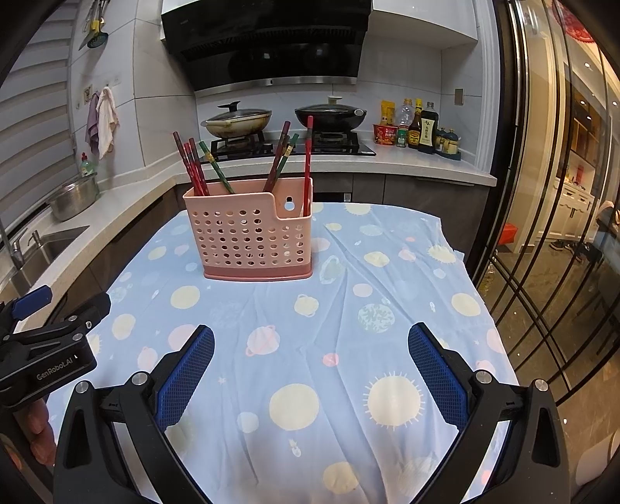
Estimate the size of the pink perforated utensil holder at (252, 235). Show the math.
True size ≈ 15.9 cm
Opposite edges: (245, 179), (251, 281)
Size in pixels = √((251 − 245)² + (281 − 179)²) = 102 px
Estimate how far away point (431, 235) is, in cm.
48.9
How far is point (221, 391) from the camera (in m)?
0.225
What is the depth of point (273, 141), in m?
1.132
